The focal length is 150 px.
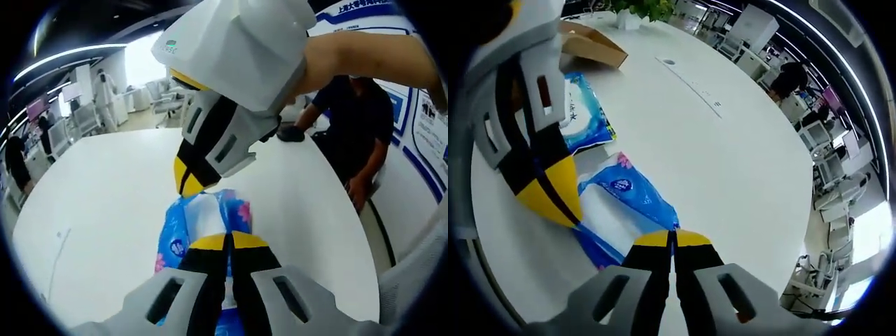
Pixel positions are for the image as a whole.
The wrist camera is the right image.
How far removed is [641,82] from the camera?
0.939 feet

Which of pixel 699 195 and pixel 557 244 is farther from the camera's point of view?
pixel 699 195

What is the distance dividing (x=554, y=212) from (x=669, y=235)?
0.267 feet

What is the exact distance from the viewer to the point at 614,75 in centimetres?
27.2

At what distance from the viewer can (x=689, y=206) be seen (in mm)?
200

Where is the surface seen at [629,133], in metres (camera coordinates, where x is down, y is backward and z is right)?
(-0.050, -0.218, -0.067)

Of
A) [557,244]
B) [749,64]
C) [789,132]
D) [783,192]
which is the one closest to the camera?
[557,244]

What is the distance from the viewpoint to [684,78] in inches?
13.97

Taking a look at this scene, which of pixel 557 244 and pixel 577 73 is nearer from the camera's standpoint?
pixel 557 244

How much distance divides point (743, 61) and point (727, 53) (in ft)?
1.323

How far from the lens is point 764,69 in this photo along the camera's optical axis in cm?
201.8

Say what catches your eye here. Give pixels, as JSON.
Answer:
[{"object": "brown cardboard box", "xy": [591, 43]}]

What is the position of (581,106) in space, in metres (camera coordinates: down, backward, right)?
(-0.082, -0.166, -0.127)

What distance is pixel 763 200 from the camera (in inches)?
10.16

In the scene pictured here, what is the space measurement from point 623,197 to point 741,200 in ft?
0.661

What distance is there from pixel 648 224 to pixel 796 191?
45.8 cm

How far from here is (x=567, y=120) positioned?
7.2cm

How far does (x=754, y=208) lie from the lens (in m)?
0.240
